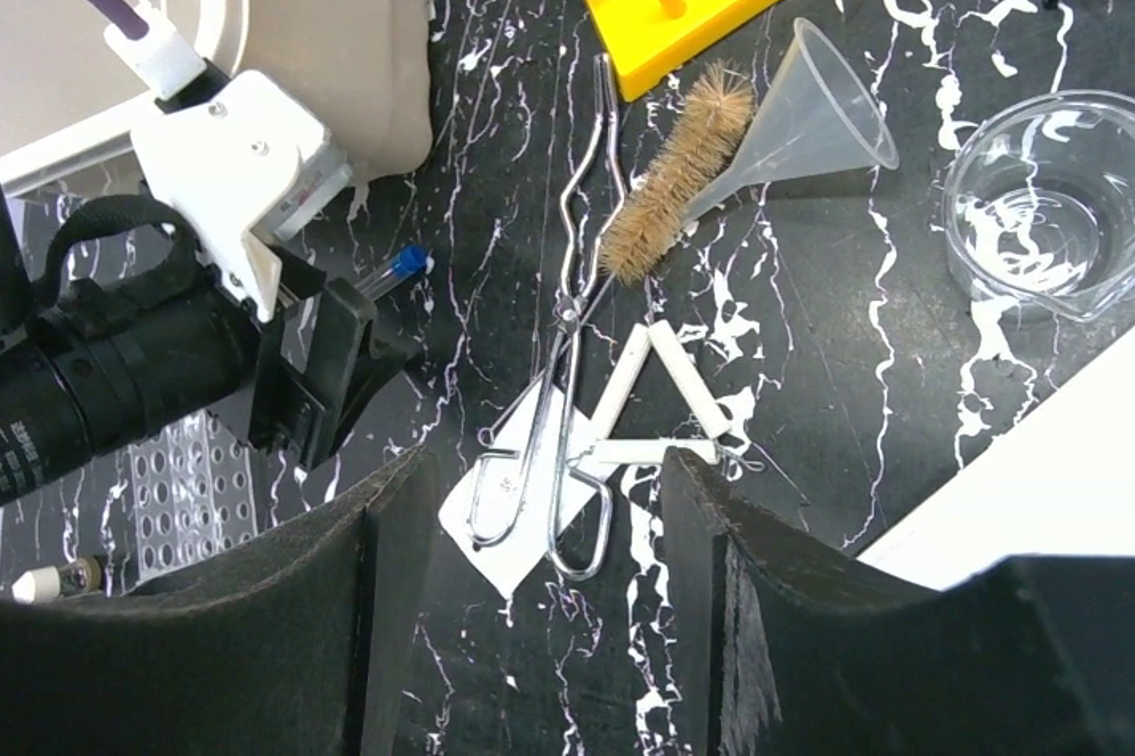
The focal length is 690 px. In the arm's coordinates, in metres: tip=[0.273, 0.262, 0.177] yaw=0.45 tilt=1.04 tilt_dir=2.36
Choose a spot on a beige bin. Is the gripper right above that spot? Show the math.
Beige bin: pixel (34, 83)
Going straight down, the gripper lands at: (747, 446)
Error right in the picture ≈ -0.335 m
Error up in the picture ≈ 0.191 m
Picture right, in the arm's axes = (cos(yaw), sin(yaw)) = (cos(0.45), sin(0.45)) = (0.900, 0.435)
Picture up, in the arm's axes = (-sin(yaw), cos(yaw)) = (-0.435, 0.900)
Move = error right · picture right + error up · picture up = -0.335 · (0.900, 0.435) + 0.191 · (-0.435, 0.900) = (-0.385, 0.026) m
Target = tip + move = (0.273, 0.262) + (-0.385, 0.026) = (-0.112, 0.288) m
Distance to move = √((-0.385)² + 0.026²) = 0.386 m
Lined up (within 0.02 m)? 0.386 ≥ 0.02, so no
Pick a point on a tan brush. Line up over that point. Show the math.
Tan brush: pixel (701, 144)
Going straight down, the gripper lands at: (747, 446)
Error right in the picture ≈ -0.007 m
Error up in the picture ≈ 0.122 m
Picture right, in the arm's axes = (cos(yaw), sin(yaw)) = (cos(0.45), sin(0.45)) = (0.900, 0.435)
Picture up, in the arm's axes = (-sin(yaw), cos(yaw)) = (-0.435, 0.900)
Move = error right · picture right + error up · picture up = -0.007 · (0.900, 0.435) + 0.122 · (-0.435, 0.900) = (-0.059, 0.107) m
Target = tip + move = (0.273, 0.262) + (-0.059, 0.107) = (0.214, 0.369) m
Distance to move = √((-0.059)² + 0.107²) = 0.122 m
Already lined up (within 0.02 m)? 0.122 ≥ 0.02, so no
